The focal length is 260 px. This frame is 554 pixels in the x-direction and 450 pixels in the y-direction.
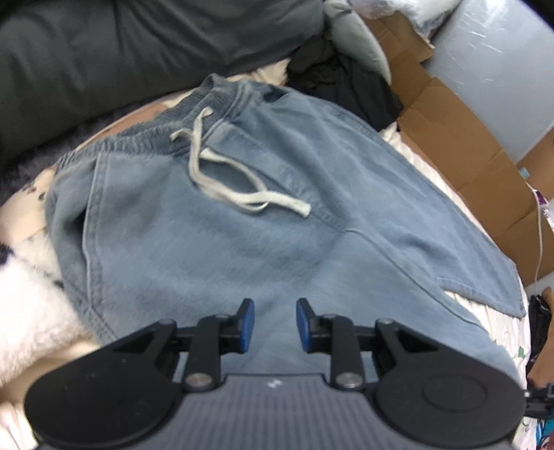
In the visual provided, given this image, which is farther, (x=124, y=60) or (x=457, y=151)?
(x=457, y=151)

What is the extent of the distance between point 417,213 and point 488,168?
1.439 feet

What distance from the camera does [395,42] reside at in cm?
50.3

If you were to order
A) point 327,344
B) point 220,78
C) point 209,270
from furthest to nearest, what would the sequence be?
point 220,78 > point 209,270 > point 327,344

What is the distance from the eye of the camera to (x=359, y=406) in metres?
0.05

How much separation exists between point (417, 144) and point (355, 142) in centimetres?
41.9

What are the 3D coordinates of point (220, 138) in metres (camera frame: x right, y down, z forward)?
(-0.073, -0.127, 0.295)

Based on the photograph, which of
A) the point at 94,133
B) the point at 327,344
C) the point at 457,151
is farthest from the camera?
the point at 457,151

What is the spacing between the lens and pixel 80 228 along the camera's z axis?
158mm

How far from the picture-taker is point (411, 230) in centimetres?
36.3

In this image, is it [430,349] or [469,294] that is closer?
[430,349]

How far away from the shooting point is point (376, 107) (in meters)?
0.44

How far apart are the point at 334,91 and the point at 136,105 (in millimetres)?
357

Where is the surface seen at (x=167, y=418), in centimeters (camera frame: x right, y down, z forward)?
(-2.5, 4.0, 4.2)

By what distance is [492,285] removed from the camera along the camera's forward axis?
428 millimetres

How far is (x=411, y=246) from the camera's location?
1.136 ft

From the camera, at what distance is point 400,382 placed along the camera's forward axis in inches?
2.09

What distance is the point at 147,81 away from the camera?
10.84 inches

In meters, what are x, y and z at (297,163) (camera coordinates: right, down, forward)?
(0.025, -0.098, 0.317)

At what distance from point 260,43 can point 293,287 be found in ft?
1.40

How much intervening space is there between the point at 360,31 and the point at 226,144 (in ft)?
1.36

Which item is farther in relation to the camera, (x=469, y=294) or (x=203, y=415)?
(x=469, y=294)

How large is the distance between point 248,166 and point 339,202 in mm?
120
